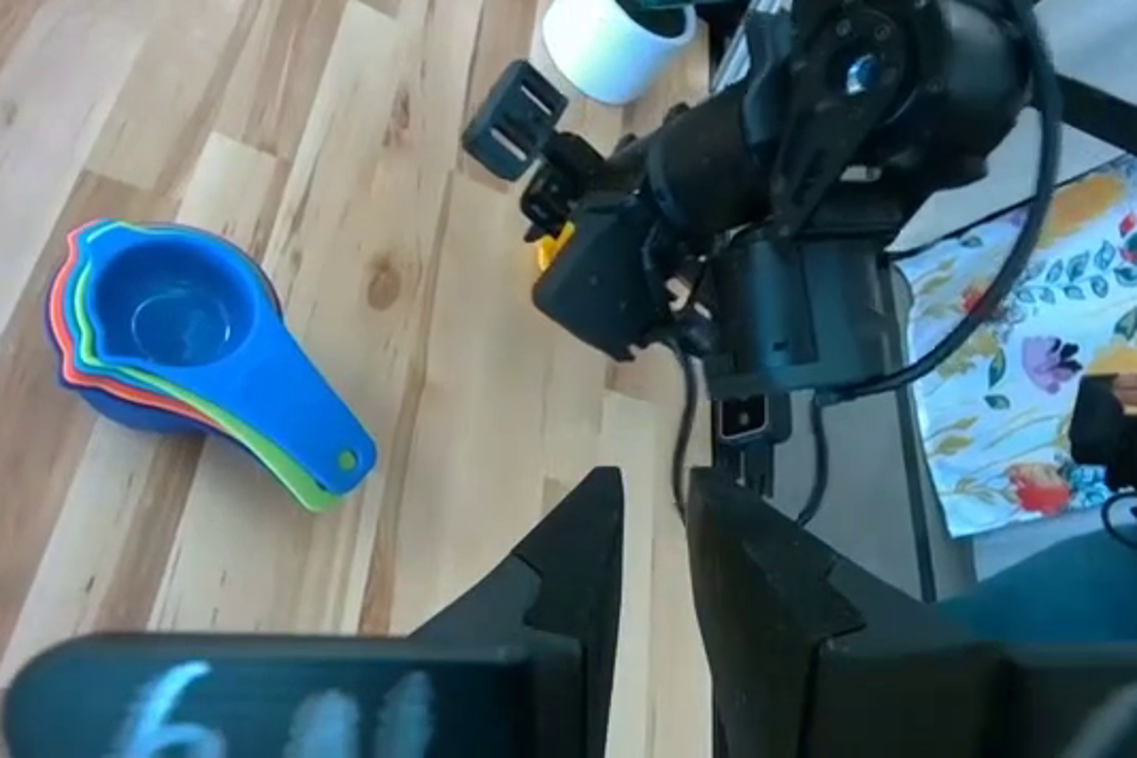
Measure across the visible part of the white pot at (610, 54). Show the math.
Physical span ≈ 10.3 cm
Edge pixels: (543, 36), (671, 59)
Span in the image = sqrt((671 - 543)^2 + (59 - 36)^2) = 130 px
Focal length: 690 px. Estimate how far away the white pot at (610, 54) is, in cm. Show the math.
Depth = focal length * physical span / span in the image = 690 * 10.3 / 130 = 54.7 cm
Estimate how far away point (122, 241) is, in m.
0.271
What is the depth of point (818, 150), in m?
0.236
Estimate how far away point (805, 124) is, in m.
0.239
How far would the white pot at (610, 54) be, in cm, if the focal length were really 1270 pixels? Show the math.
Depth = focal length * physical span / span in the image = 1270 * 10.3 / 130 = 100.6 cm
